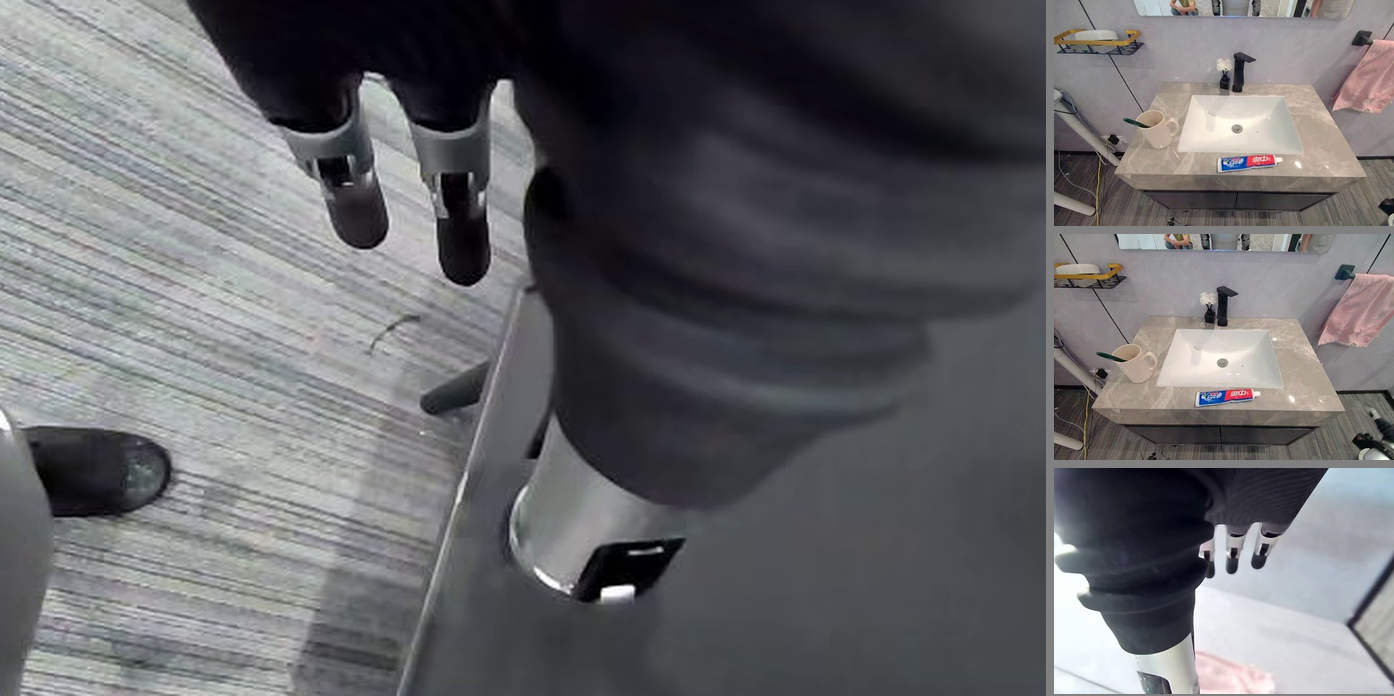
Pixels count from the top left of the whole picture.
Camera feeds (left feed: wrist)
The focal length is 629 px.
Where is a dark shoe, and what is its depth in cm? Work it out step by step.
Position in the image: (94, 470)
Endpoints: (97, 428), (97, 516)
Size in pixels = 516 - 428 = 88 px
Real size: about 6.5 cm
Depth = focal length * real size / size in pixels = 629 * 6.5 / 88 = 46.5 cm
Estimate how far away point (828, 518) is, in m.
0.183
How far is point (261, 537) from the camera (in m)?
0.549
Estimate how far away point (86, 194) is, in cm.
51.7
